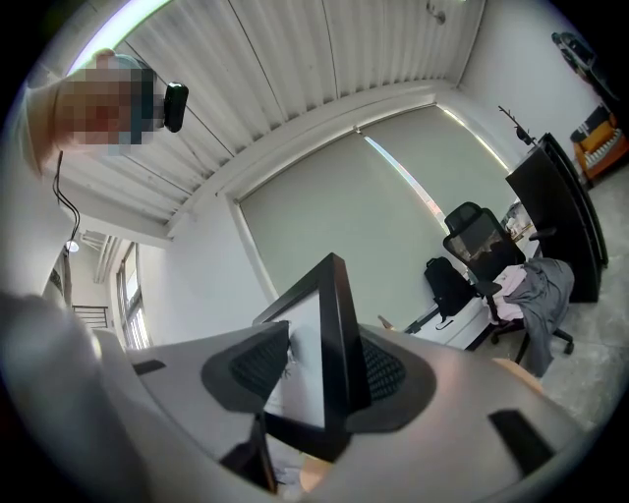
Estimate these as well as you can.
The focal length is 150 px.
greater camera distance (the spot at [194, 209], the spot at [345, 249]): The spot at [194, 209]
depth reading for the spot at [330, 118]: 1.4 metres
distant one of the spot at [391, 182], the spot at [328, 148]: The spot at [328, 148]
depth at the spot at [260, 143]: 1.5 metres
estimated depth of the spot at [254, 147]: 1.5 metres
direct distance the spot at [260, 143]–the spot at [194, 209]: 1.2 metres
